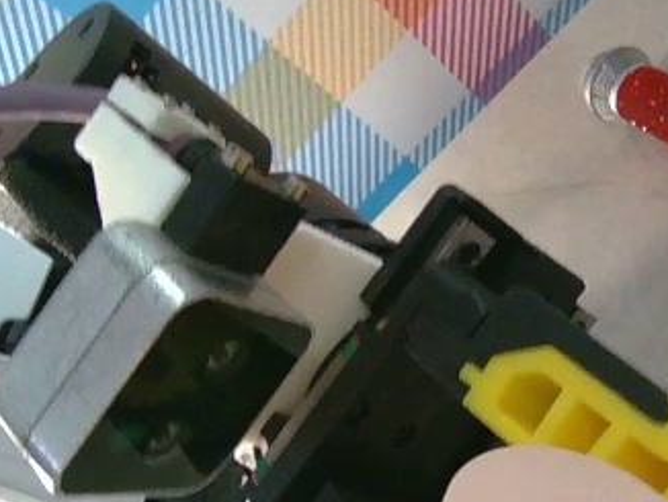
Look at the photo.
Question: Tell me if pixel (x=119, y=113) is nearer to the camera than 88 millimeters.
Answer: No

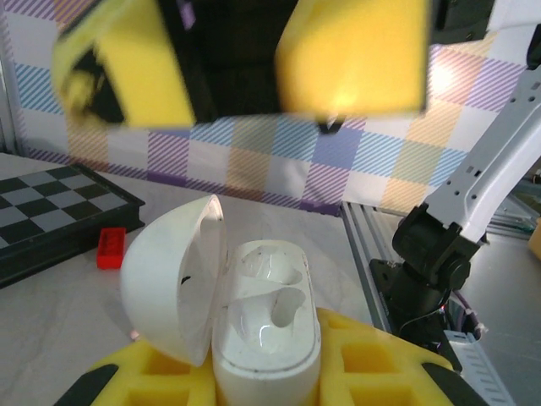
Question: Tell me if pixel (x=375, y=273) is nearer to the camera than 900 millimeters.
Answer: Yes

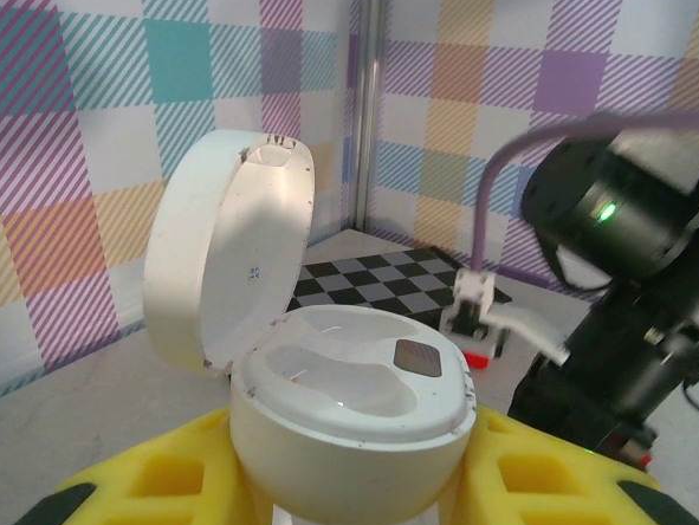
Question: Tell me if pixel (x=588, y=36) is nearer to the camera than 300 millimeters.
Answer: No

